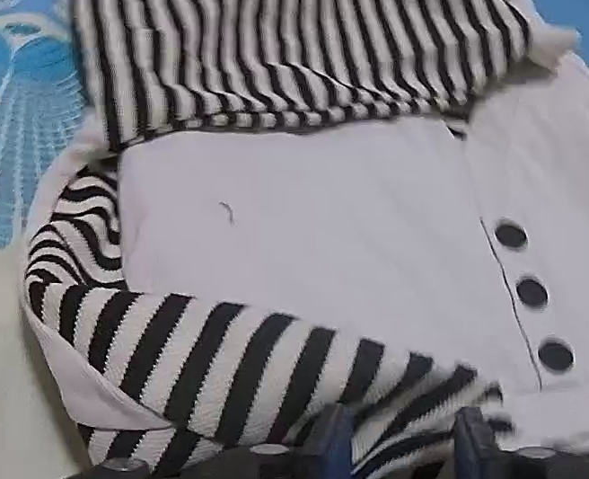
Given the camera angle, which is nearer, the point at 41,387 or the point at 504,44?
the point at 41,387

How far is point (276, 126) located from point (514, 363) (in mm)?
184

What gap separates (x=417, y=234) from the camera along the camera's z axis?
0.364 metres

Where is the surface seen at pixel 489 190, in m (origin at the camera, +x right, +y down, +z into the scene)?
(0.123, -0.032, 0.411)

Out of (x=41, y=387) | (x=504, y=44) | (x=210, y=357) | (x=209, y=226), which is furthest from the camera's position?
(x=504, y=44)

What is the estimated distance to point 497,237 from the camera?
1.263 feet

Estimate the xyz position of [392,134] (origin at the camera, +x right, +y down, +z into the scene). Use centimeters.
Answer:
(6.0, -6.5, 40.8)

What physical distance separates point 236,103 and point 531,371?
21.3cm

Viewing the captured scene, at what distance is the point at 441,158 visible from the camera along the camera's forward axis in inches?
16.17

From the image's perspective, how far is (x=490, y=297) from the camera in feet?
1.166

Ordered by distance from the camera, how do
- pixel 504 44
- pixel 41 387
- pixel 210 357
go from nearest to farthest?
pixel 210 357, pixel 41 387, pixel 504 44

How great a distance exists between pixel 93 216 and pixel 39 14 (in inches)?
6.76

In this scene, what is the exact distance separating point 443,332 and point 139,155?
0.574 feet

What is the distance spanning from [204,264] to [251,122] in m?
0.102

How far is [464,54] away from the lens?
44.2cm

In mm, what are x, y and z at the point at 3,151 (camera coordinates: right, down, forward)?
(-150, -45, 317)

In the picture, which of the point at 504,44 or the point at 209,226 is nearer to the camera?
the point at 209,226

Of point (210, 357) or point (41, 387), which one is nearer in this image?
point (210, 357)

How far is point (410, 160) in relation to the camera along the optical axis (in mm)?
401

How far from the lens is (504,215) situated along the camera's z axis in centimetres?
40.1

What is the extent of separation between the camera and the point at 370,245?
0.344m

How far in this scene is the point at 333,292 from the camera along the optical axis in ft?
1.020

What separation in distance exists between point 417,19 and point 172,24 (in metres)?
0.171
